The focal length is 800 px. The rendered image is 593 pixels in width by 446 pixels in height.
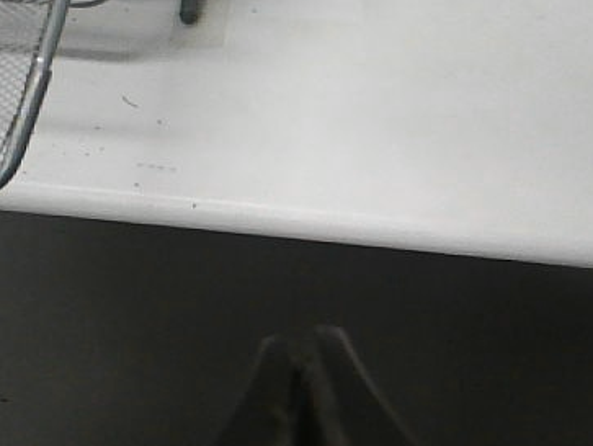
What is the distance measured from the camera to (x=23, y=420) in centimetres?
111.9

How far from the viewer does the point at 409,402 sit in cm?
108.8

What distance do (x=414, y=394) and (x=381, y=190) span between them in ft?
2.424

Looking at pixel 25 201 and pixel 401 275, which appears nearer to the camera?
pixel 25 201

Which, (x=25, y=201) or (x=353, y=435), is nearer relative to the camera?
(x=353, y=435)

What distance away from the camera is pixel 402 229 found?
15.57 inches

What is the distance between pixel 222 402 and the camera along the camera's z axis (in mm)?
1109

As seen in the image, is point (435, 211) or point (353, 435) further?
point (435, 211)

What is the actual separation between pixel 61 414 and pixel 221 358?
0.228 meters

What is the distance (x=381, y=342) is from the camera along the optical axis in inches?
44.00

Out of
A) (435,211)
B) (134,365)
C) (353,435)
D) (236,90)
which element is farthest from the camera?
(134,365)

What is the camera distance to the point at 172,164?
413 mm

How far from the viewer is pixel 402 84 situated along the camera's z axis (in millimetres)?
427

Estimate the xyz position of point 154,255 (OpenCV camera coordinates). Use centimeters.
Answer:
(-20.7, 4.7, 117.7)

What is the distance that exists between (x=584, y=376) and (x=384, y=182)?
2.611 ft

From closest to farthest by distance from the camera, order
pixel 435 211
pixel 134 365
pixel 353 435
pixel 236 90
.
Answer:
1. pixel 353 435
2. pixel 435 211
3. pixel 236 90
4. pixel 134 365

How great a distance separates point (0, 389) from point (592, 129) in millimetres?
957

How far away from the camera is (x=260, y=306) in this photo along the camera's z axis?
1.149 meters

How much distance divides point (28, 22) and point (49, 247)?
795 mm

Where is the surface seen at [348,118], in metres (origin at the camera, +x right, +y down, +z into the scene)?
(0.027, -0.055, 0.420)

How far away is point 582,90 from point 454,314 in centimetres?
73.7

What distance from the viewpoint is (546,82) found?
424 millimetres

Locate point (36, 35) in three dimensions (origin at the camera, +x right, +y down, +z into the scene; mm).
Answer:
(-145, -105, 445)
